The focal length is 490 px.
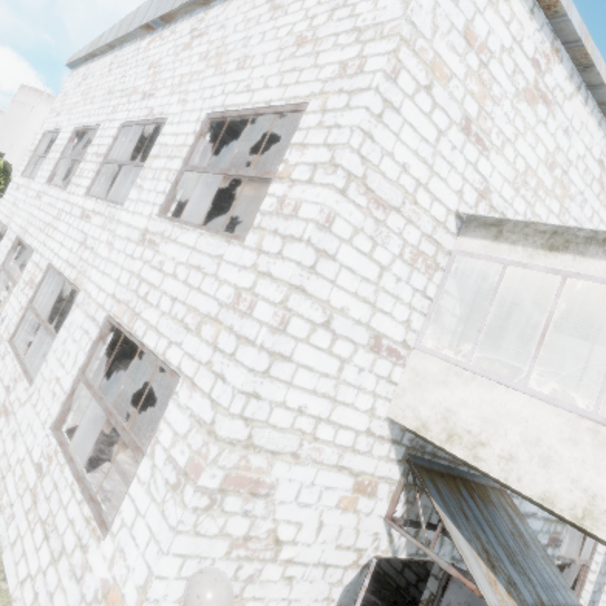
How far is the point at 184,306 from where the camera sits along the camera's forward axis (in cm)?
677

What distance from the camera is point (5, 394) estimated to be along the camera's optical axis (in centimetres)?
1022

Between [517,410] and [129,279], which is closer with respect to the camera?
[517,410]

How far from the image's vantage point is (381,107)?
580 centimetres

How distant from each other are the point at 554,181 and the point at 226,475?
725cm

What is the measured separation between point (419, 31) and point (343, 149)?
185 cm

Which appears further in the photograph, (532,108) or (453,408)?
(532,108)

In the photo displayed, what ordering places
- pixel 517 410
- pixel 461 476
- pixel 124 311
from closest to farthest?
pixel 517 410
pixel 124 311
pixel 461 476

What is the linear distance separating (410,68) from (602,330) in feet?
19.5

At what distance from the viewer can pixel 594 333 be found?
9.31 metres

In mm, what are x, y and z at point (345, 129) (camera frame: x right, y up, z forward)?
(501, 2087, 5759)

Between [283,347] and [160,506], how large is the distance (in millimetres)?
2214

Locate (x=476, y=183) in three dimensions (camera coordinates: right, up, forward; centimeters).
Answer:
(252, 180, 743)

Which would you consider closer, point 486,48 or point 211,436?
point 211,436

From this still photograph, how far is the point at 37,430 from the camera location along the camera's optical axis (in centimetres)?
853

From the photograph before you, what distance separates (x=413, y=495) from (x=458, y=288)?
10.5 feet

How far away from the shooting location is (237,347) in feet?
18.9

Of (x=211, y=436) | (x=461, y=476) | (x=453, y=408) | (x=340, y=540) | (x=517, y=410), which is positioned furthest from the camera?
(x=461, y=476)

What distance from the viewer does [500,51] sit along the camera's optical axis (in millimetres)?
7038

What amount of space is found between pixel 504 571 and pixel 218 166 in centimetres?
2110

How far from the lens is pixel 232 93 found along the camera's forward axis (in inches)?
317

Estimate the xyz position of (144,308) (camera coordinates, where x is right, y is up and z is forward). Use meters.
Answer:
(-2.46, -0.07, 7.51)

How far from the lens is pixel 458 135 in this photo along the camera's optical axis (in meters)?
6.88
